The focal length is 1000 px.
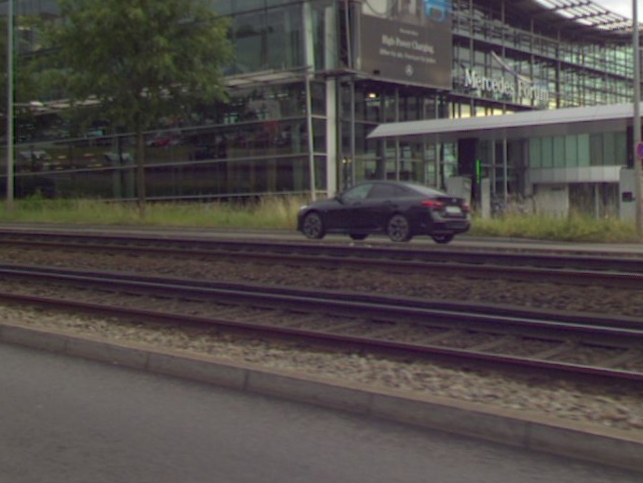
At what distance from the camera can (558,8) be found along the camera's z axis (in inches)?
2532

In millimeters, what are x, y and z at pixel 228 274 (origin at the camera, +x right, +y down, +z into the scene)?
(-1251, 433, 14147)

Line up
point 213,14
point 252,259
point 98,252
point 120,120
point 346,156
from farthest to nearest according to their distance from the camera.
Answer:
point 346,156, point 120,120, point 213,14, point 98,252, point 252,259

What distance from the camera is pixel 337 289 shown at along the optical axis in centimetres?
1228

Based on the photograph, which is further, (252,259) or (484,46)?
(484,46)

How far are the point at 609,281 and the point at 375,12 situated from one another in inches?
1704

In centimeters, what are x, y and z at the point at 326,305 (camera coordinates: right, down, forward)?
(9, 68, 1124)

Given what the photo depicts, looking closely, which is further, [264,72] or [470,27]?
[470,27]

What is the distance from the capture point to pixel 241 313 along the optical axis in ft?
38.6

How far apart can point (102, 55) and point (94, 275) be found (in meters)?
23.2

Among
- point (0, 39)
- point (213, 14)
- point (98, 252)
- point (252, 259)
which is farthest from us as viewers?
point (0, 39)

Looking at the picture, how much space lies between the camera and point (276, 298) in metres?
11.8

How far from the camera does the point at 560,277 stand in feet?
36.5

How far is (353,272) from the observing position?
1329 cm

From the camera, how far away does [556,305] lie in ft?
33.2

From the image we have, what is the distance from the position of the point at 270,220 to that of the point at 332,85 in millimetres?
19570

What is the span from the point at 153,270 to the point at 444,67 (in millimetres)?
43168

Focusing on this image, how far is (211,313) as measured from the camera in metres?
11.7

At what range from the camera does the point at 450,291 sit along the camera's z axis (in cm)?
1147

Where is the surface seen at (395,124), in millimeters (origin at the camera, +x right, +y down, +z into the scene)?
(3428, -5148, 45122)

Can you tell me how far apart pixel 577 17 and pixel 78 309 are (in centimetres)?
6032

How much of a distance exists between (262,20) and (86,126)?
17511 mm

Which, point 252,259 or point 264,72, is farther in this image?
point 264,72
